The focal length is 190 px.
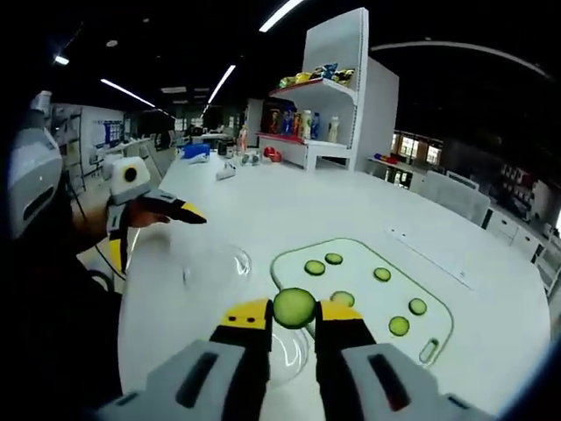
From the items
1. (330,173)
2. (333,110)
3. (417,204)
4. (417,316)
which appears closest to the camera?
(417,316)

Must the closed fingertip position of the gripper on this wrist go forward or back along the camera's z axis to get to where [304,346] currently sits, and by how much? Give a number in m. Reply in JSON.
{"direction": "forward", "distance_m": 0.040}

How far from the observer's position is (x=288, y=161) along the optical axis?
120.2 centimetres

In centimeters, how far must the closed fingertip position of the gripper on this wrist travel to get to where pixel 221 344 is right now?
8.4

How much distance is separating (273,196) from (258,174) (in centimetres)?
30.0

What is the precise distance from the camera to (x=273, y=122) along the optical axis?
53.96 inches

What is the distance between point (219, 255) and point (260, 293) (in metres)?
0.111

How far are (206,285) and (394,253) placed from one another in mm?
364

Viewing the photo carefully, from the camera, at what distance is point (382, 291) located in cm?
24.2

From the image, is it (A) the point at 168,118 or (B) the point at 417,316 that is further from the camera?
(A) the point at 168,118

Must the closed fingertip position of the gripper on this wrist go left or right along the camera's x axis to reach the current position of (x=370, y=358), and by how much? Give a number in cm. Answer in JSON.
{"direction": "right", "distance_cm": 1.8}

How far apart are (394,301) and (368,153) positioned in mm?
2933

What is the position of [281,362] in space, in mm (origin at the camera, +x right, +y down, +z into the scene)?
(-9, 159, 147)

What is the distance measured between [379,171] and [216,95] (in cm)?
567.9

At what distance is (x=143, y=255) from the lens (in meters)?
0.256

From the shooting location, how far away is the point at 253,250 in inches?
12.83

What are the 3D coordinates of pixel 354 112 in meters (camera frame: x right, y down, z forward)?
(0.414, -0.638, 1.017)

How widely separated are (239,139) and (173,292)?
1.275 meters

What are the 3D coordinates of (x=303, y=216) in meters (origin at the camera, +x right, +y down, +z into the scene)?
(0.035, 0.011, 0.474)

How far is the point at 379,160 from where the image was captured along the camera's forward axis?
2.414 m

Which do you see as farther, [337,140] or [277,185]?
[337,140]

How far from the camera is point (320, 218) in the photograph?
47.0 cm

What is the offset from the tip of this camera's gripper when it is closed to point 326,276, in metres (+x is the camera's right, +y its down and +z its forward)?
(0.045, 0.045, 0.144)

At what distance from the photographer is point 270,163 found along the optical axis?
3.535ft

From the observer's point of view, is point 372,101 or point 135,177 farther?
point 372,101

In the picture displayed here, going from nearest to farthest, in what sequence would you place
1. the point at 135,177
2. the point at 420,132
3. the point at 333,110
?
the point at 135,177
the point at 333,110
the point at 420,132

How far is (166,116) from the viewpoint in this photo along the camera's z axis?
186.79 inches
